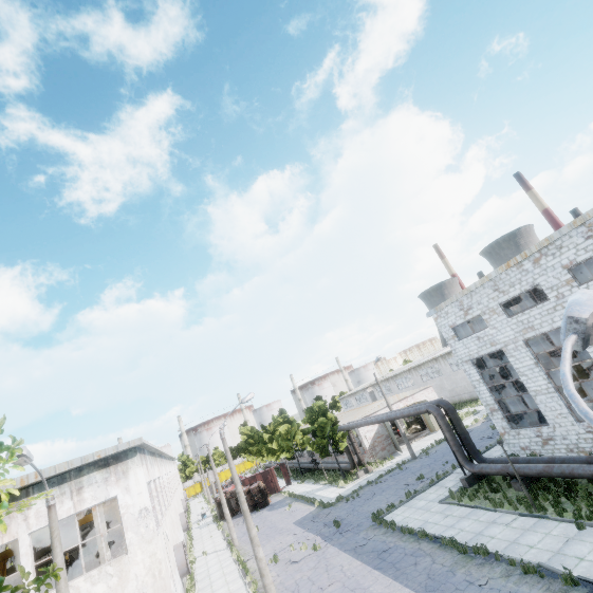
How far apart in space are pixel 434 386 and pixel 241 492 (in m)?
49.7

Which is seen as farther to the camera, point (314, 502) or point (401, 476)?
point (314, 502)

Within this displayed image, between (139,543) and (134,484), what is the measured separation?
102 inches

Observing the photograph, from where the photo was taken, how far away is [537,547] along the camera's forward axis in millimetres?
13744

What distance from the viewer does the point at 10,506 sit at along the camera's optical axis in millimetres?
3765

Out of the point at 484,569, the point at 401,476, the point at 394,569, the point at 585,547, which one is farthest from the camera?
the point at 401,476

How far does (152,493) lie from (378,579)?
13.9m

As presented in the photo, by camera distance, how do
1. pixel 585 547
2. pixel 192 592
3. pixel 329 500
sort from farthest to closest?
pixel 329 500, pixel 192 592, pixel 585 547

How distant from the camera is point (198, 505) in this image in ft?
223

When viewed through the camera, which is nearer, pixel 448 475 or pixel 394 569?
pixel 394 569

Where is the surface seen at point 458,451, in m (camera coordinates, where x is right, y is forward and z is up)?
(10.42, 22.16, -10.05)

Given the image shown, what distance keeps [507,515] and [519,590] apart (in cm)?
564

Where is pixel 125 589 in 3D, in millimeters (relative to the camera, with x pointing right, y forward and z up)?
(-7851, 15571, -13430)

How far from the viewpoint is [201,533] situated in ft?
138

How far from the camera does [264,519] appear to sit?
3563cm

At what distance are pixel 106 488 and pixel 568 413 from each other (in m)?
25.4

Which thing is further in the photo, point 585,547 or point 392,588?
point 392,588

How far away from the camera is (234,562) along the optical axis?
26643 millimetres

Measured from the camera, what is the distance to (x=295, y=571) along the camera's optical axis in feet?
67.8

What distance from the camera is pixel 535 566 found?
41.7ft

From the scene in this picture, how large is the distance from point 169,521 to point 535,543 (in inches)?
930

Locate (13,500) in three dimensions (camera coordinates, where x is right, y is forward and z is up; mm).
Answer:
(-13256, 15743, -9563)

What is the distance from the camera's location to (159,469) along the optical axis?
1115 inches
